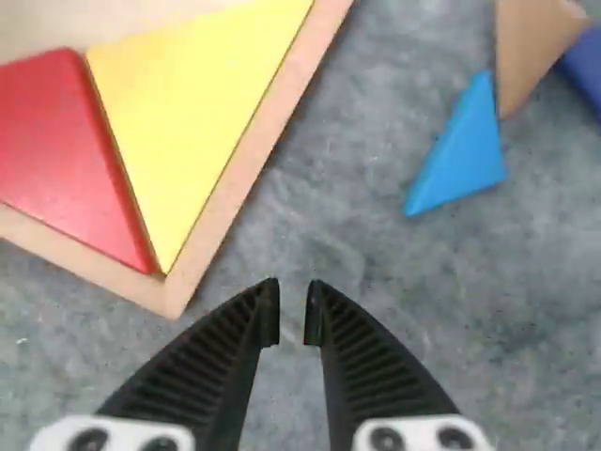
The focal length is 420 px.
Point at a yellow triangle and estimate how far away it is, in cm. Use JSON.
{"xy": [182, 88], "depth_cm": 12.5}
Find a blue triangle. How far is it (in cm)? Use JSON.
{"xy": [464, 162], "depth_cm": 13.4}
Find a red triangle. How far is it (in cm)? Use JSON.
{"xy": [61, 173], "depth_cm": 12.5}
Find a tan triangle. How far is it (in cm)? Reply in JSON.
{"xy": [537, 30], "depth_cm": 12.5}
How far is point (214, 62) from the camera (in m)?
0.124
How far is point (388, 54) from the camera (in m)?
0.135
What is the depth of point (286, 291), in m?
0.146
